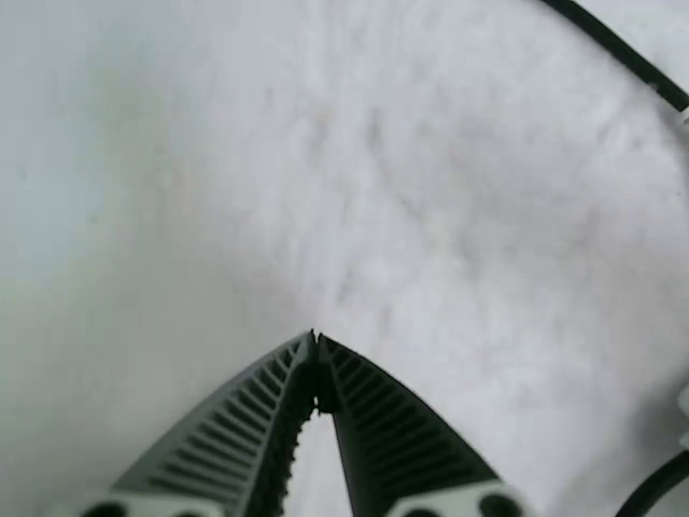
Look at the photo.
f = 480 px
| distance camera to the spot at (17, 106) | 7.8 inches |
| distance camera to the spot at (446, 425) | 3.7 inches |
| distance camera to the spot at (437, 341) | 6.3 inches |
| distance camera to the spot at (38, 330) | 7.3 inches |
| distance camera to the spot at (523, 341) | 6.1 inches |
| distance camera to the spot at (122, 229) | 7.2 inches |
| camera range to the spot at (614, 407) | 5.9 inches |
